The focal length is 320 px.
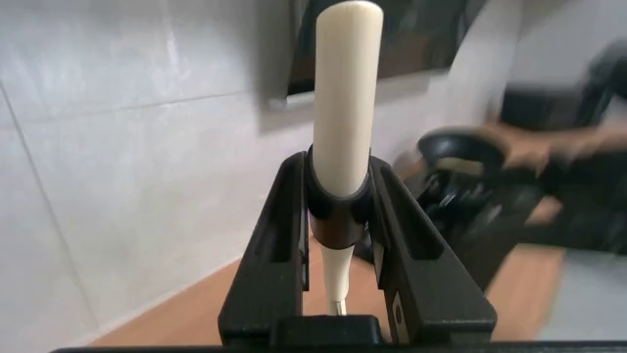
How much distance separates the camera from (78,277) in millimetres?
530

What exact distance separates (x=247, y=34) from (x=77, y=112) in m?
0.348

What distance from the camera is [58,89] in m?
0.452

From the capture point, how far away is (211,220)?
69.8 centimetres

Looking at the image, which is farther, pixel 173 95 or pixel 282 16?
pixel 282 16

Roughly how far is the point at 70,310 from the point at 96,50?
0.433m

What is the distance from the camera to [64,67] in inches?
17.78

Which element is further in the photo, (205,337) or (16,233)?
(205,337)

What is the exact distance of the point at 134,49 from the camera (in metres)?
0.513

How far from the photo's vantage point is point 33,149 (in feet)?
1.470

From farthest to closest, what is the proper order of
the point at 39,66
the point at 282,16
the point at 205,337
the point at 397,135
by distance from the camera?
the point at 397,135, the point at 282,16, the point at 205,337, the point at 39,66

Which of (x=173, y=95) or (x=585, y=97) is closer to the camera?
(x=173, y=95)

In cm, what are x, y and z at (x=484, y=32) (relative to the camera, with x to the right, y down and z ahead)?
(76.8, -65.9, 140.7)

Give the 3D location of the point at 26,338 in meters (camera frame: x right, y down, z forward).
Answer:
(-0.460, 0.255, 0.497)

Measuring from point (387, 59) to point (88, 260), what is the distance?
78.8 centimetres

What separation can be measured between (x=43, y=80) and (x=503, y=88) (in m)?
1.984

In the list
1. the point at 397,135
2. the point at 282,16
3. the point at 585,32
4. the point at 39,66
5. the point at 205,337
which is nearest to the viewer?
the point at 39,66

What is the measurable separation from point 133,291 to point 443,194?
2.713 feet

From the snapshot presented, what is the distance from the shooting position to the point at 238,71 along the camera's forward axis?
66.0cm

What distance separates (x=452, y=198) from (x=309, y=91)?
0.542m

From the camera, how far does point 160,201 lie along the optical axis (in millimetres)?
603

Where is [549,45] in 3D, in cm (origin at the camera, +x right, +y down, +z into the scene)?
(118.7, -67.5, 157.3)

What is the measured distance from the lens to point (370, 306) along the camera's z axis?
60.4 centimetres
